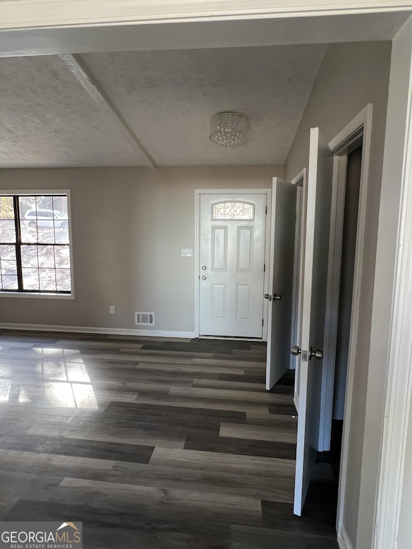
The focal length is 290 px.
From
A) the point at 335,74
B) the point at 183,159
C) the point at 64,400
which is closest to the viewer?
the point at 335,74

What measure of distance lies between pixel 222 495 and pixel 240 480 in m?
0.15

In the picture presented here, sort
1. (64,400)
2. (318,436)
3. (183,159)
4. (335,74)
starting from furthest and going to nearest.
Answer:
(183,159)
(64,400)
(318,436)
(335,74)

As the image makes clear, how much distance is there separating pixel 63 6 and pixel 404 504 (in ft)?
5.77

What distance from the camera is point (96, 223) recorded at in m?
4.14

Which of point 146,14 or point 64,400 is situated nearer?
point 146,14

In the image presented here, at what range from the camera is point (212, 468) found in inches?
71.9

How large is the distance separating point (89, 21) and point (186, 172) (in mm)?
3180

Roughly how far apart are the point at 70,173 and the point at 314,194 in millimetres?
3858

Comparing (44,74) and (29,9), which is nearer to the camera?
(29,9)

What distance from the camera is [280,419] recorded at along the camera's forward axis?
2.32m

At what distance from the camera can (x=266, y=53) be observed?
1904mm

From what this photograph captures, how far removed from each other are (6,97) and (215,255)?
2.68 m

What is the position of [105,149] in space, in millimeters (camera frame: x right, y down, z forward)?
(-1205, -1504, 3480)

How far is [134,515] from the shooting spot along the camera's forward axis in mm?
1514

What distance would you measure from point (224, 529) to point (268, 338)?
1.52 metres

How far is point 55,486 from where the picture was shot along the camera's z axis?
66.8 inches

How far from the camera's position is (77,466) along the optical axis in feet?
6.02

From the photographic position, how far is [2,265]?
14.7 feet

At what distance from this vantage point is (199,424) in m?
2.24

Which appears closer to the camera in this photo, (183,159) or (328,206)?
(328,206)

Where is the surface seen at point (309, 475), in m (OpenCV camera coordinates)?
(0.61, 1.19, 1.71)

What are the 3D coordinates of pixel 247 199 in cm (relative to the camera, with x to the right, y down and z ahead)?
(55, -100, 385)
